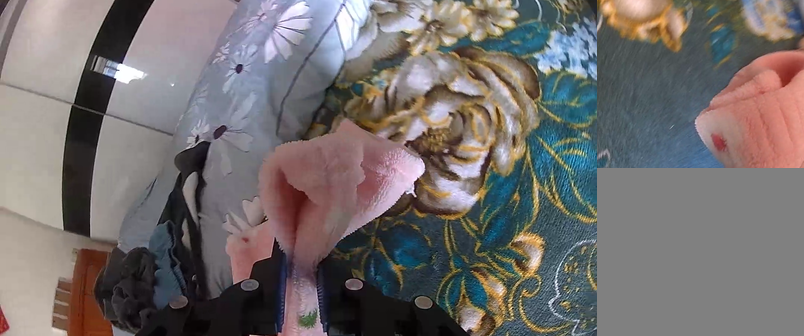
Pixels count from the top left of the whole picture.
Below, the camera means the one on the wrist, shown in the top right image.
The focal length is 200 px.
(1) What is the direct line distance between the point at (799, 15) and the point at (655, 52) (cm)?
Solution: 26.6 centimetres.
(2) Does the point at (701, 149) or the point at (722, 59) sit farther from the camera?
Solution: The point at (722, 59).
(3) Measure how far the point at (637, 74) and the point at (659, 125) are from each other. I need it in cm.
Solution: 5.1 centimetres.
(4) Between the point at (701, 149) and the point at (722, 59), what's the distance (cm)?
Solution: 10.1 centimetres.
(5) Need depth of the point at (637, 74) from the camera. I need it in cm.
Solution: 17.8 centimetres.
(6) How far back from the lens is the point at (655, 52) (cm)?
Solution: 19.2 centimetres.
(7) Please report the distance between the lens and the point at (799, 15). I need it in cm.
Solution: 31.4 centimetres.
